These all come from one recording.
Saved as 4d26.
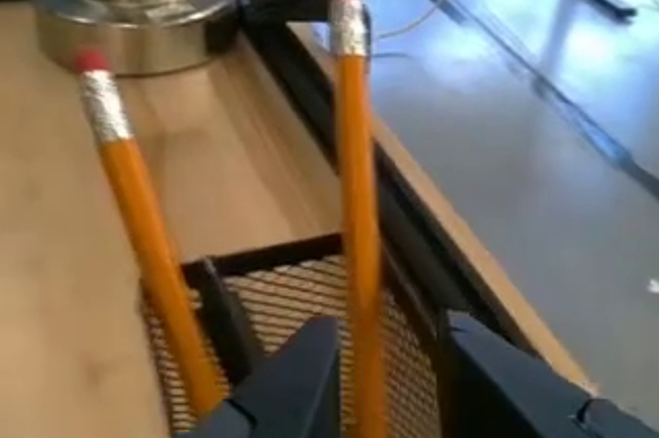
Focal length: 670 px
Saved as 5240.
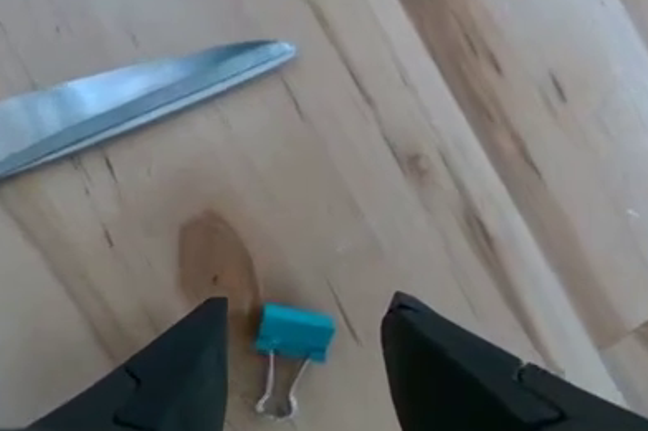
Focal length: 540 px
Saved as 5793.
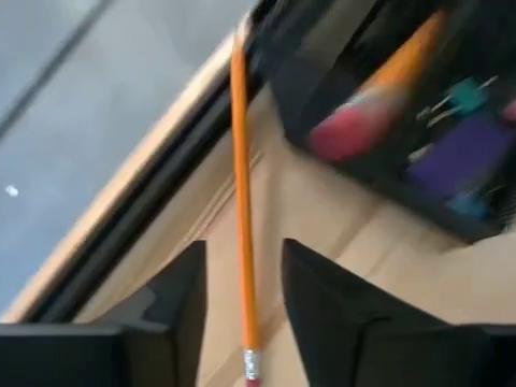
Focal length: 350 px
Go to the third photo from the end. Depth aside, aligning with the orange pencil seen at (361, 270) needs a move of 0.6 centimetres to the left and 0.7 centimetres up.
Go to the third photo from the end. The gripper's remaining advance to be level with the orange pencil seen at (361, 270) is 1.3 centimetres.
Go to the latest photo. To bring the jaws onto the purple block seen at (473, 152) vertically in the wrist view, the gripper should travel 2.1 centimetres up.
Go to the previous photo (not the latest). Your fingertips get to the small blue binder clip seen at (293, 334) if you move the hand 0.4 centimetres to the left, 0.6 centimetres down and 0.4 centimetres forward.
